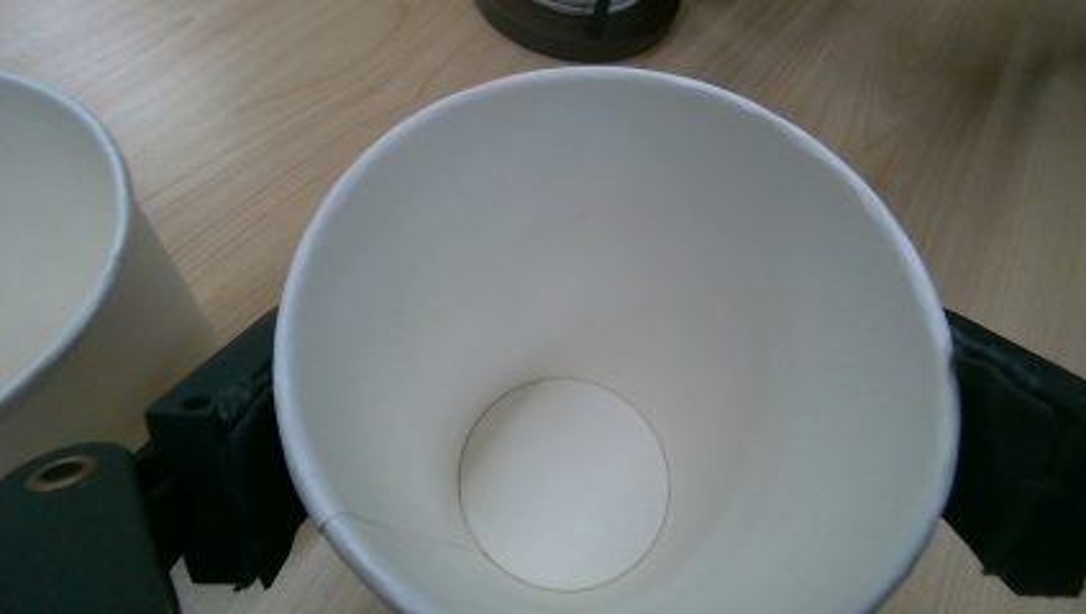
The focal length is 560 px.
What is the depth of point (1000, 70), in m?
0.308
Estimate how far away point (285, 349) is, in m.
0.068
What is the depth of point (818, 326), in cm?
8.9
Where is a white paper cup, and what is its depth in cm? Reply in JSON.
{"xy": [615, 395], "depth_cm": 15.1}
